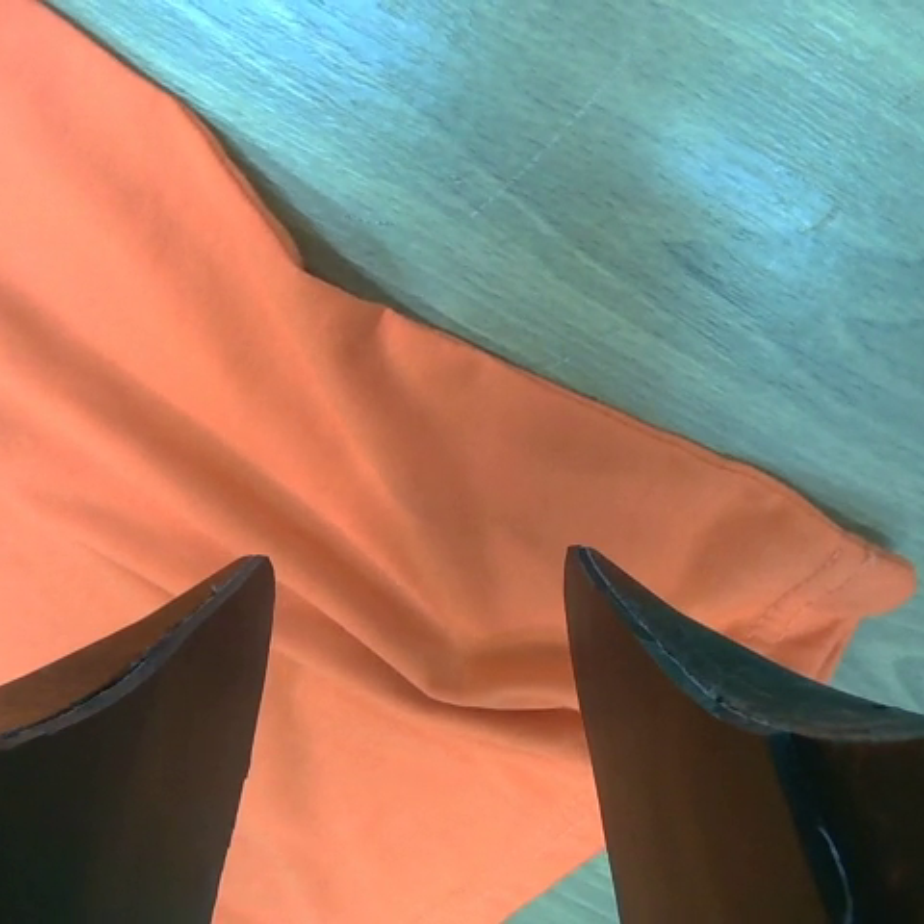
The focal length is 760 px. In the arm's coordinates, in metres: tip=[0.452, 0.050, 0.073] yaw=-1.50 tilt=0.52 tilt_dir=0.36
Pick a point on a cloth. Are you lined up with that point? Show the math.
Cloth: at (99, 393)
Going straight down, the gripper lands at: (449, 484)
Error right in the image ≈ -0.090 m
Error up in the image ≈ 0.019 m
Image right, in the arm's axes = (cos(yaw), sin(yaw)) = (cos(-1.50), sin(-1.50)) = (0.071, -0.997)
Image up, in the arm's axes = (-sin(yaw), cos(yaw)) = (0.997, 0.071)
Move = error right * image right + error up * image up = -0.090 * (0.071, -0.997) + 0.019 * (0.997, 0.071) = (0.013, 0.091) m
Goal = tip + move = (0.452, 0.050) + (0.013, 0.091) = (0.465, 0.141) m
Distance to move = sqrt(0.013^2 + 0.091^2) = 0.092 m
Lined up (within 0.02 m)? 0.092 >= 0.02, so no
